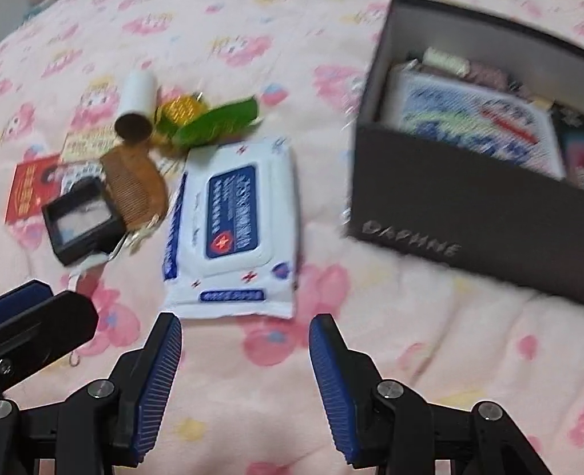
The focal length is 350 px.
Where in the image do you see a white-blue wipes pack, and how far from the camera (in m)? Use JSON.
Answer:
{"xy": [235, 228], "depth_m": 0.251}

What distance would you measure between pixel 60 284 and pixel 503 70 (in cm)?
48.6

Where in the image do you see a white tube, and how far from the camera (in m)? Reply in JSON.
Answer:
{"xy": [138, 105], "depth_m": 0.312}

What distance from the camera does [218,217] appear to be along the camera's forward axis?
0.26 metres

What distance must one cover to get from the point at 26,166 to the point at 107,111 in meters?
0.12

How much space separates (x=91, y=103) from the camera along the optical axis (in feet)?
1.23

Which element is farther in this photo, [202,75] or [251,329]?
[202,75]

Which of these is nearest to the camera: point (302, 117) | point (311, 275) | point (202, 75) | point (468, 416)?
point (468, 416)

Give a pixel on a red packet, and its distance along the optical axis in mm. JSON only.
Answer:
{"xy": [29, 188], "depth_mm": 305}

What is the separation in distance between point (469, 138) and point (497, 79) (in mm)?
119

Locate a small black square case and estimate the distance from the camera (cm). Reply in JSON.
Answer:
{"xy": [83, 222], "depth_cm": 28.8}

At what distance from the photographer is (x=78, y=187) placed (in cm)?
28.8

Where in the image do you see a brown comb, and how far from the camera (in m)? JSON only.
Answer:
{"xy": [135, 182], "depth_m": 0.303}

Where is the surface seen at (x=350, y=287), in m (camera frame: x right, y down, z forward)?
(0.040, 0.034, 0.239)

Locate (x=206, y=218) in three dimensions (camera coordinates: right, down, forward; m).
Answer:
(-0.066, -0.015, 0.265)

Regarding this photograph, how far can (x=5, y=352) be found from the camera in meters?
0.07

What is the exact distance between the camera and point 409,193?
0.21 metres

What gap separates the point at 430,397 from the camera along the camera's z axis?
192mm

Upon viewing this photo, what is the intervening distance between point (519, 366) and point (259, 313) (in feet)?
0.60

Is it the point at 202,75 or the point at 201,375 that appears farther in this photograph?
the point at 202,75

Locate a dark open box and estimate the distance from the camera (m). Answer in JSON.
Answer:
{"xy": [517, 205], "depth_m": 0.175}

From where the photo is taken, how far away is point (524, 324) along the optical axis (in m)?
0.21

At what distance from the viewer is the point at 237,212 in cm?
25.7
